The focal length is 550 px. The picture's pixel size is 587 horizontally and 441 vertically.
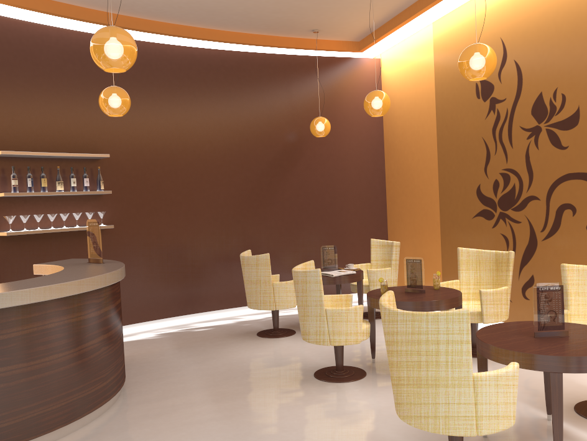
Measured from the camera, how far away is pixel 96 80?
6.88 meters

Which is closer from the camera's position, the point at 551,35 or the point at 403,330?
the point at 403,330

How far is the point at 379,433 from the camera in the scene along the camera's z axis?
372cm

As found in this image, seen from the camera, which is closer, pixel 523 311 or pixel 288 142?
pixel 523 311

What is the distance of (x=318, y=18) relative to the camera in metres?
7.33

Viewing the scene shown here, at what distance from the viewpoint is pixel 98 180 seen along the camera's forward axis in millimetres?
6737

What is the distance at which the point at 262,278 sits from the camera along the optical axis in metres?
6.33

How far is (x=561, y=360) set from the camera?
3.00 meters

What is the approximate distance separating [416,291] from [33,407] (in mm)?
3321

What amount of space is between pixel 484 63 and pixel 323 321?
96.3 inches

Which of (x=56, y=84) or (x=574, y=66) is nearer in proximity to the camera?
(x=574, y=66)

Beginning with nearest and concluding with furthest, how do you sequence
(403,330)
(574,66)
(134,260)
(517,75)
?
1. (403,330)
2. (574,66)
3. (517,75)
4. (134,260)

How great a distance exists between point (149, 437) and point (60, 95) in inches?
175

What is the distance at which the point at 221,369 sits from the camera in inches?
211

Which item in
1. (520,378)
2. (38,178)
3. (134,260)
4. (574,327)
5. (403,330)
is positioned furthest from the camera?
(134,260)

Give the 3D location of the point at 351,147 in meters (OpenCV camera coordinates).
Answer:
(0.90, -1.15, 8.67)

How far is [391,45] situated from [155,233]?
14.6ft

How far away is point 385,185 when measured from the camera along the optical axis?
8.86 metres

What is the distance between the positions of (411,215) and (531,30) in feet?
10.5

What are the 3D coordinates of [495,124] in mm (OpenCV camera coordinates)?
(2289, -1086, 6257)

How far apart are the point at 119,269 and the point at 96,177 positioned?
8.79 ft

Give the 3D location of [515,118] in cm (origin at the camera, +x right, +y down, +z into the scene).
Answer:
(239, -110, 595)

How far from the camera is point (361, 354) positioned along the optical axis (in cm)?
562
